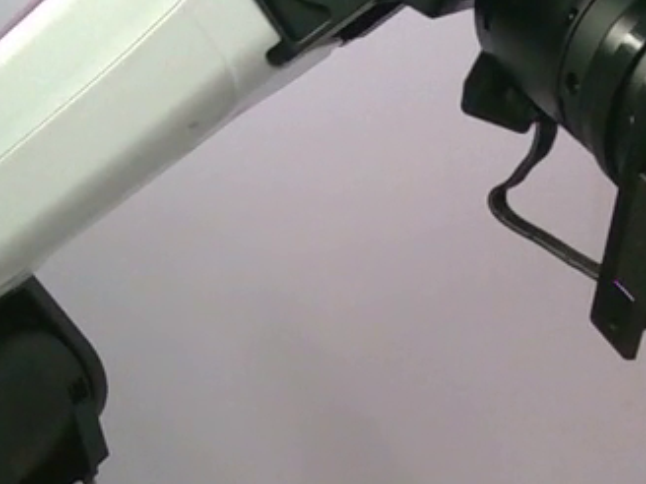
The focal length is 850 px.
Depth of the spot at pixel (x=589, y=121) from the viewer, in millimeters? Approximately 199mm
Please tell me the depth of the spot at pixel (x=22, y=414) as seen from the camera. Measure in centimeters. Approximately 33.4cm
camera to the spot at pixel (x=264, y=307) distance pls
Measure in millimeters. Approximately 667mm
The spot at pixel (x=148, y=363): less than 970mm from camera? Yes
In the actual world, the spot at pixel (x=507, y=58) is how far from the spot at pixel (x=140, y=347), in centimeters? Approximately 50.7cm
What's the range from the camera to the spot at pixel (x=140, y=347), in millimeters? Approximately 686mm
